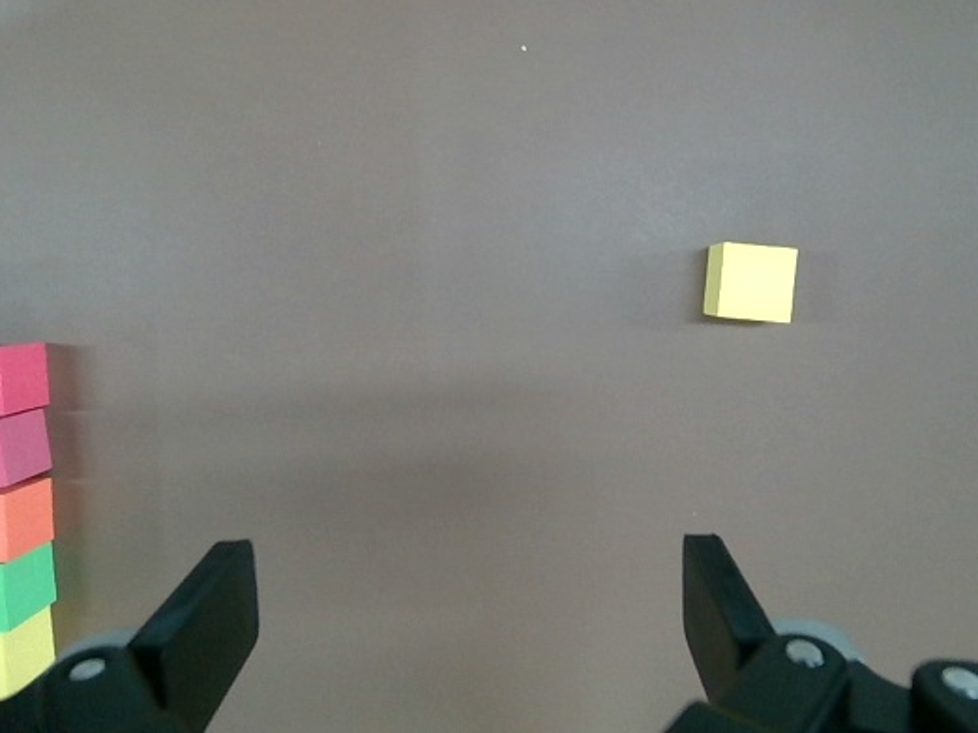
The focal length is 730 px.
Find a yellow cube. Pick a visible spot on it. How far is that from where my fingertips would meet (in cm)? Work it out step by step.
Where the fingertips would meet: pixel (470, 550), depth ≈ 16.4 cm
Yellow cube: pixel (752, 278), depth ≈ 59.8 cm
Forward = object depth - fingertip depth = 59.8 - 16.4 = 43.4 cm
Right of the fingertips ≈ 20.4 cm
Down from the fingertips ≈ -6.6 cm
Total distance = sqrt(forward^2 + right^2 + down^2) = sqrt(43.4^2 + 20.4^2 + (-6.6)^2) = 48.4 cm
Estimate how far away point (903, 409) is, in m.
0.65
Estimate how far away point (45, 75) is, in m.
0.69
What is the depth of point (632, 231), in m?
0.66
